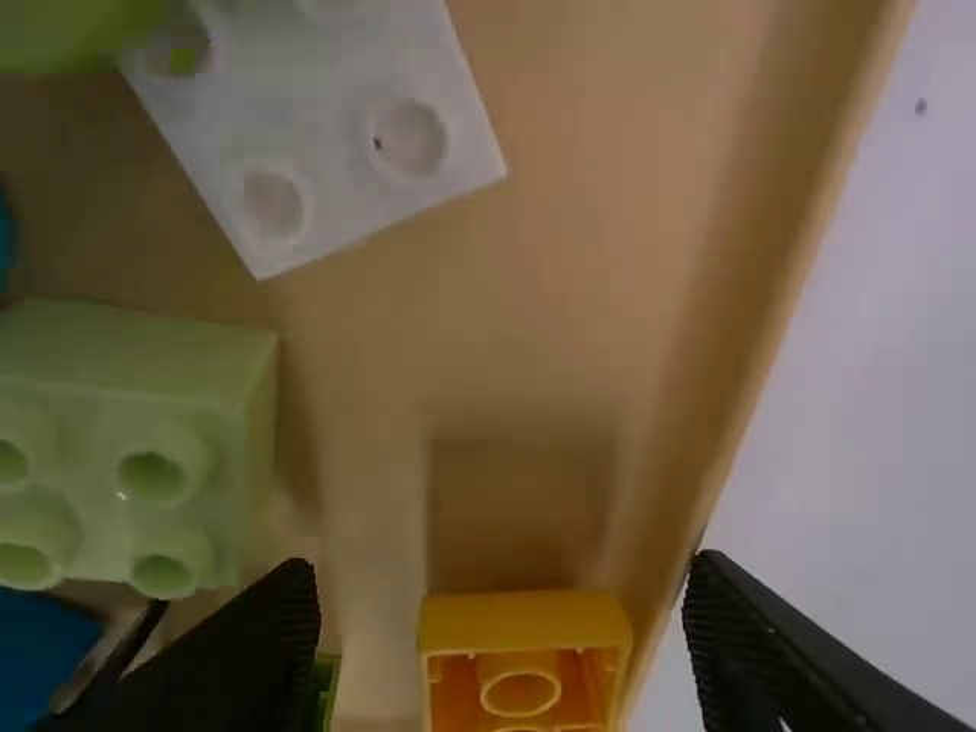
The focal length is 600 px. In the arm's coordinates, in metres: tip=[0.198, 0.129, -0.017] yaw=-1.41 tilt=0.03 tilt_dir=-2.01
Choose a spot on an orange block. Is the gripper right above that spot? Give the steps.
Orange block: pixel (522, 624)
Spot straight below the gripper: (504, 587)
Error right in the image ≈ 0.002 m
Error up in the image ≈ 0.001 m
Image right, in the arm's axes = (cos(yaw), sin(yaw)) = (cos(-1.41), sin(-1.41)) = (0.160, -0.987)
Image up, in the arm's axes = (-sin(yaw), cos(yaw)) = (0.987, 0.160)
Move = error right × image right + error up × image up = 0.002 × (0.160, -0.987) + 0.001 × (0.987, 0.160) = (0.001, -0.002) m
New position = tip + move = (0.198, 0.129) + (0.001, -0.002) = (0.199, 0.127) m
Distance to move = √(0.001² + (-0.002)²) = 0.002 m
Lined up (within 0.02 m)? 0.002 < 0.02, so yes
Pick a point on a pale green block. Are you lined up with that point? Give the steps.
Pale green block: pixel (128, 444)
Spot straight below the gripper: (504, 587)
Error right in the image ≈ -0.043 m
Error up in the image ≈ 0.037 m
Image right, in the arm's axes = (cos(yaw), sin(yaw)) = (cos(-1.41), sin(-1.41)) = (0.160, -0.987)
Image up, in the arm's axes = (-sin(yaw), cos(yaw)) = (0.987, 0.160)
Move = error right × image right + error up × image up = -0.043 × (0.160, -0.987) + 0.037 × (0.987, 0.160) = (0.030, 0.048) m
New position = tip + move = (0.198, 0.129) + (0.030, 0.048) = (0.228, 0.177) m
Distance to move = √(0.030² + 0.048²) = 0.057 m
Lined up (within 0.02 m)? 0.057 ≥ 0.02, so no
